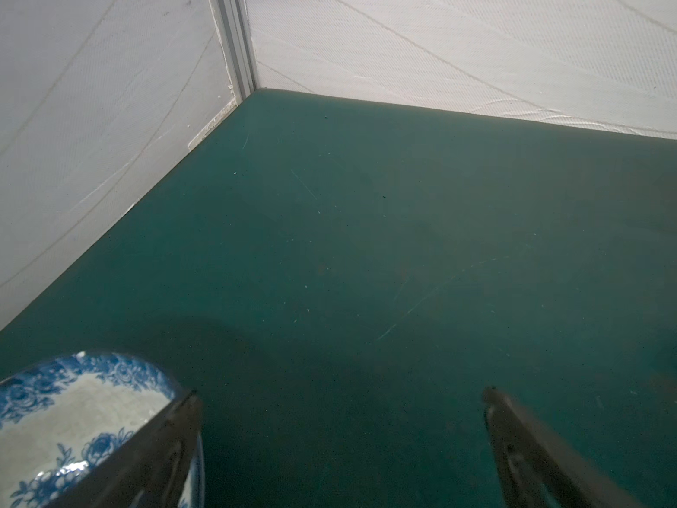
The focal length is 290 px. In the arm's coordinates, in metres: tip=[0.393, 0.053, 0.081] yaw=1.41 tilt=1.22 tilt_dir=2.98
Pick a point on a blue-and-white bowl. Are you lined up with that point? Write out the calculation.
Blue-and-white bowl: at (27, 438)
Where the gripper would land if lowered straight down: (339, 455)
Error right in the picture: about -0.137 m
Error up in the picture: about 0.002 m
Picture right, in the arm's axes = (cos(yaw), sin(yaw)) = (cos(1.41), sin(1.41)) = (0.160, 0.987)
Picture up, in the arm's axes = (-sin(yaw), cos(yaw)) = (-0.987, 0.160)
Move = error right * picture right + error up * picture up = -0.137 * (0.160, 0.987) + 0.002 * (-0.987, 0.160) = (-0.024, -0.135) m
Target = tip + move = (0.393, 0.053) + (-0.024, -0.135) = (0.369, -0.082) m
Distance to move = sqrt((-0.024)^2 + (-0.135)^2) = 0.137 m
Lined up (within 0.02 m)? 0.137 >= 0.02, so no
